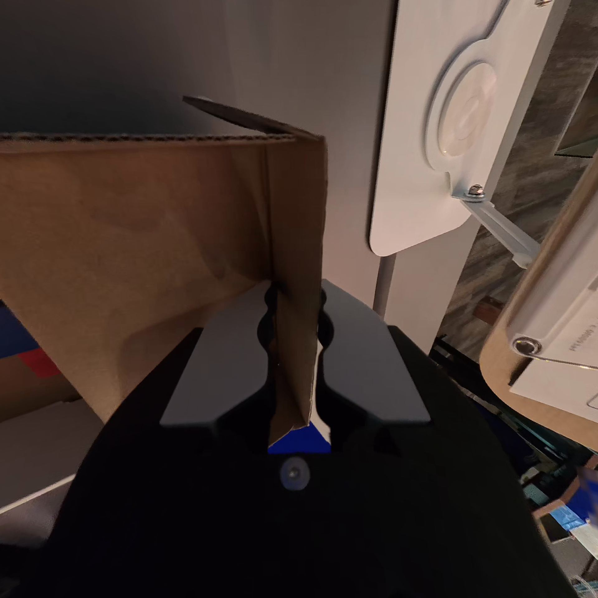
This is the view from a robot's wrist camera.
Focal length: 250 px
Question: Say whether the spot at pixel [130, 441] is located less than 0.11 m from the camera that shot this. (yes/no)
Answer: Yes.

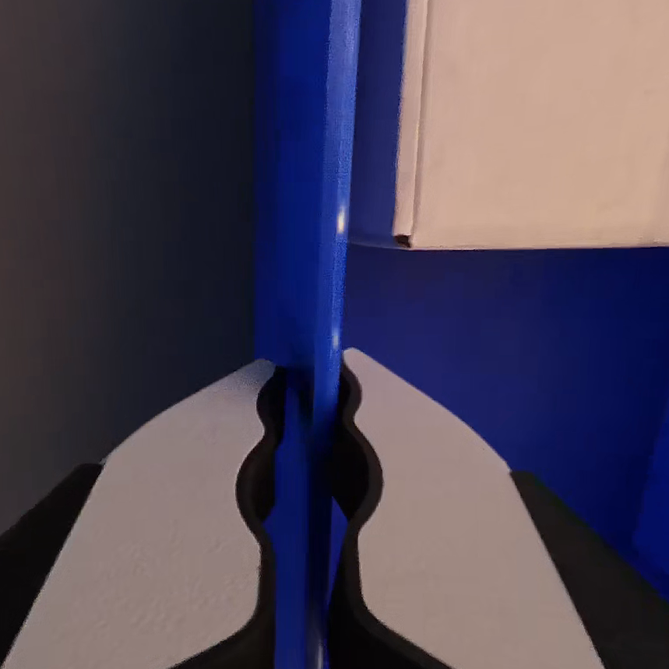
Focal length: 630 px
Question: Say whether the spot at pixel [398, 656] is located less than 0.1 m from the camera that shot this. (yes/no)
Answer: Yes.

